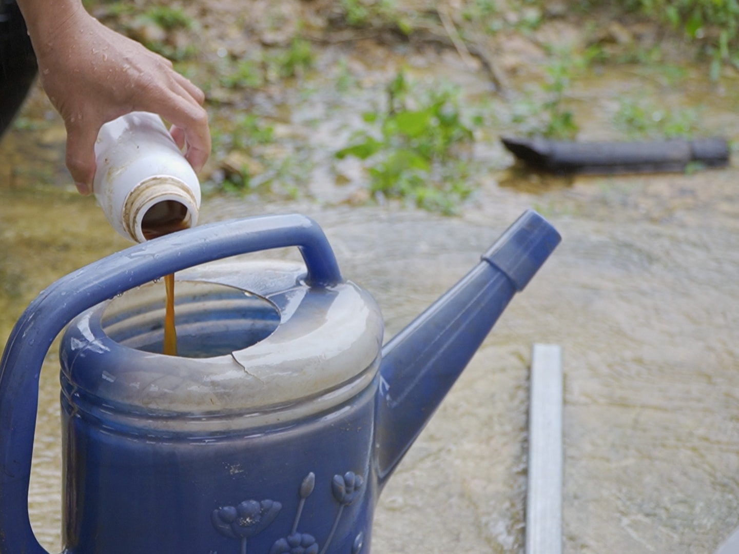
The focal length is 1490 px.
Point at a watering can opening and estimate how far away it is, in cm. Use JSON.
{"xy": [192, 318], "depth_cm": 91.8}
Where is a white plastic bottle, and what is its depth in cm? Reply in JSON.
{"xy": [144, 178], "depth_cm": 86.4}
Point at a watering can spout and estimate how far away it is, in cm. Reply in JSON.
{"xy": [452, 336], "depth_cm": 97.0}
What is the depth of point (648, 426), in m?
1.25
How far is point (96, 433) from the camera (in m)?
0.83
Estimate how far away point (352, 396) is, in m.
0.85
